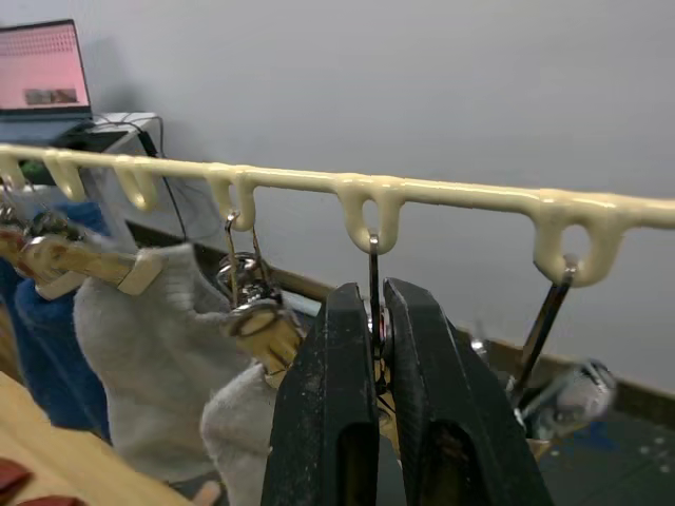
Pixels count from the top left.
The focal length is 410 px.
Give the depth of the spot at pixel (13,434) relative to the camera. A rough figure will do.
40 cm.
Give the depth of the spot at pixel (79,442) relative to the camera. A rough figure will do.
39 cm.
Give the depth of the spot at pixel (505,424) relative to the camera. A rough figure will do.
6 cm.
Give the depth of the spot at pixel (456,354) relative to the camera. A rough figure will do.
7 cm.
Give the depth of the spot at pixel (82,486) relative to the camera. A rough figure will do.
36 cm.
